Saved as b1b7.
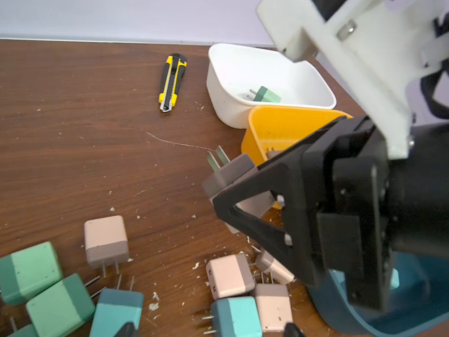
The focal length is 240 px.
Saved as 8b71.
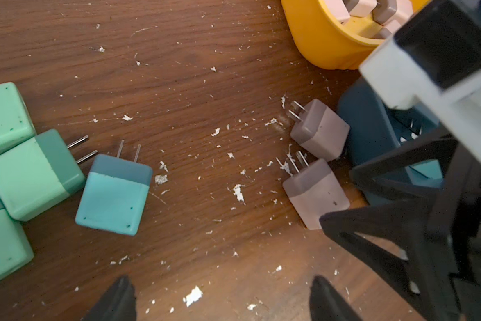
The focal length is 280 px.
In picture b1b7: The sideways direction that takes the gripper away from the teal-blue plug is right.
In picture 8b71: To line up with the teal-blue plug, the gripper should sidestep left.
